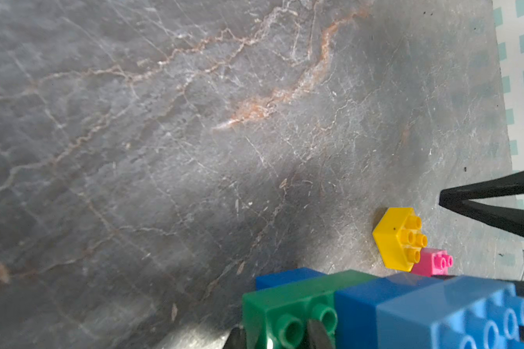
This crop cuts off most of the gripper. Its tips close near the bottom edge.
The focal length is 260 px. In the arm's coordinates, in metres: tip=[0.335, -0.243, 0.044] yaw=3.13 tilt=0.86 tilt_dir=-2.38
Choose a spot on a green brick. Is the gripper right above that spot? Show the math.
Green brick: pixel (283, 332)
Where the gripper would land: (272, 343)
Gap right in the image ~ -0.002 m
Gap up in the image ~ 0.007 m
Image right, in the arm's axes = (cos(yaw), sin(yaw)) = (cos(3.13), sin(3.13)) = (-1.000, 0.012)
Image up, in the arm's axes = (-sin(yaw), cos(yaw)) = (-0.012, -1.000)
Move = gap right * image right + gap up * image up = -0.002 * (-1.000, 0.012) + 0.007 * (-0.012, -1.000) = (0.002, -0.007) m
Target = tip + move = (0.335, -0.243) + (0.002, -0.007) = (0.337, -0.250) m
Distance to move = sqrt(0.002**2 + (-0.007)**2) = 0.007 m
Lined up (within 0.02 m)? 0.007 < 0.02, so yes
